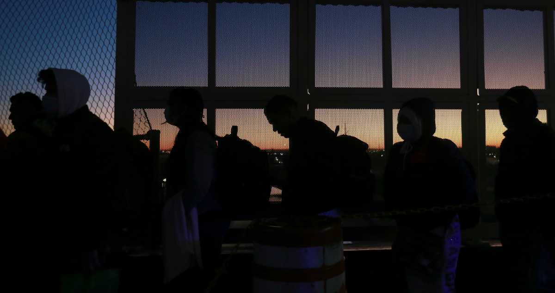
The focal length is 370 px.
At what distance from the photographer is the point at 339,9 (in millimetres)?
4758

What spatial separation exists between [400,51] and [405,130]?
2776mm

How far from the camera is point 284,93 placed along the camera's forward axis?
15.2 feet

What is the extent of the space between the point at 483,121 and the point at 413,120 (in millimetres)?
3176

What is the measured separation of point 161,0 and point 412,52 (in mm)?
3319

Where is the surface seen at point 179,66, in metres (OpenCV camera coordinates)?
(-1.23, -1.00, 4.58)

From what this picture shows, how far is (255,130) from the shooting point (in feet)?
15.3

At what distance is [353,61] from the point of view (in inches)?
188

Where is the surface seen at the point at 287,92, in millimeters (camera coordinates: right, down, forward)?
(133, -685, 4664)

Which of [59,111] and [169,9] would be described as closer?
[59,111]

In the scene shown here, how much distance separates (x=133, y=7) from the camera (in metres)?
4.53

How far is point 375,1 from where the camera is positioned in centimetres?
480

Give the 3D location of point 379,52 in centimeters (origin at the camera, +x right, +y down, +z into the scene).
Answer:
(135, -123, 482)

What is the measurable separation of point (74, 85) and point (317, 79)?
307 cm

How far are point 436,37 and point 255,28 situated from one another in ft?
7.96

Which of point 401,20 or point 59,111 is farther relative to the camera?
point 401,20

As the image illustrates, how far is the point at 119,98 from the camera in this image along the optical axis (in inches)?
176

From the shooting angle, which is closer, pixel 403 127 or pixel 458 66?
pixel 403 127

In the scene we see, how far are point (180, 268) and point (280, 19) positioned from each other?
3.41 meters

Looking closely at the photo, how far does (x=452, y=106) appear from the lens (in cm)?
489

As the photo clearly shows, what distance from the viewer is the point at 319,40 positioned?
470 centimetres
